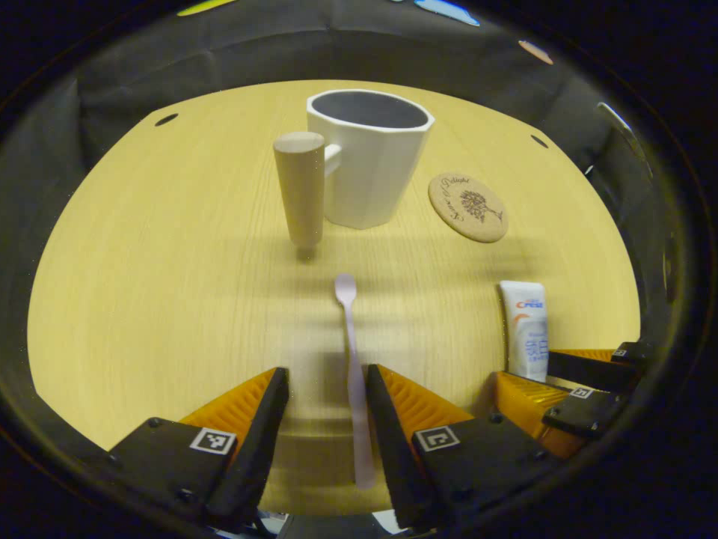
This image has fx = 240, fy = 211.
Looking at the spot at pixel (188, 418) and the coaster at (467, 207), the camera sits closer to the spot at pixel (188, 418).
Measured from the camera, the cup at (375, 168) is 131 millimetres away.
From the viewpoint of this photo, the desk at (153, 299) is 140 millimetres away.
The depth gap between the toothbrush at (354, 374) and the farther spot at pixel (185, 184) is 55 millimetres.
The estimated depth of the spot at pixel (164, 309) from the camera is 139 millimetres.
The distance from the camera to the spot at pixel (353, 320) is 158 millimetres.
